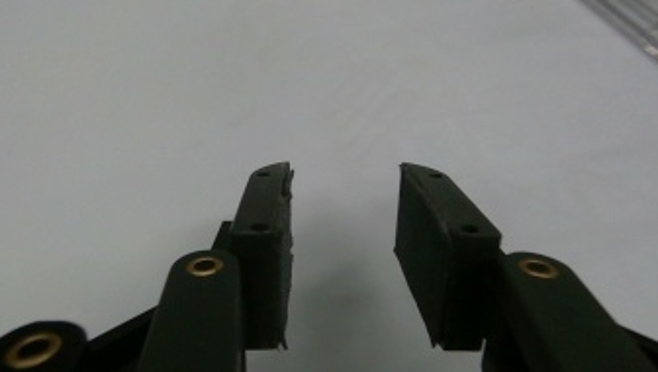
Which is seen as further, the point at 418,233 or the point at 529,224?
the point at 529,224

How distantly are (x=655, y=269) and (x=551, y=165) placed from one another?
41mm

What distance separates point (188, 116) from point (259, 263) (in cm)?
11.0

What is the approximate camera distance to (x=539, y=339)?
57mm

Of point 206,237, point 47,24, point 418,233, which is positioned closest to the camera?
point 418,233

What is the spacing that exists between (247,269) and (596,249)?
0.110 m

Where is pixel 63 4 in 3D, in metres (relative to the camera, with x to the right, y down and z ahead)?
(-0.142, -0.097, 0.215)

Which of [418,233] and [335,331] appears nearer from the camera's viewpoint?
[418,233]

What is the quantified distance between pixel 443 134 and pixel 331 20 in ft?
0.266

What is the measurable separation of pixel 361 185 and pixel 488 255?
0.076 metres

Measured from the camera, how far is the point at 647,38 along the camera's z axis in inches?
7.11

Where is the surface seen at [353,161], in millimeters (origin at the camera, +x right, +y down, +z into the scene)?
(8, -9, 152)

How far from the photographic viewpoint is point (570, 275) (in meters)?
0.069

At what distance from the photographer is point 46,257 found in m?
0.135

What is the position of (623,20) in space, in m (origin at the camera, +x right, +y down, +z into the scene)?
(0.126, -0.071, 0.187)

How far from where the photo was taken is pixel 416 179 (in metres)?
0.093

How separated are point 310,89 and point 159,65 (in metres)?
0.071

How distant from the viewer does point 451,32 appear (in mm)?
188

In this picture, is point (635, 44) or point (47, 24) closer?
point (635, 44)

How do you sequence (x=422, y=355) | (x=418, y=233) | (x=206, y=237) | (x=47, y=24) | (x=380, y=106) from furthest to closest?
(x=47, y=24), (x=380, y=106), (x=206, y=237), (x=422, y=355), (x=418, y=233)

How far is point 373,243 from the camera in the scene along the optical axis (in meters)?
0.134

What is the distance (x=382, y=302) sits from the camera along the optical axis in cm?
12.4

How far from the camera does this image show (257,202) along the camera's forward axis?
0.085 metres
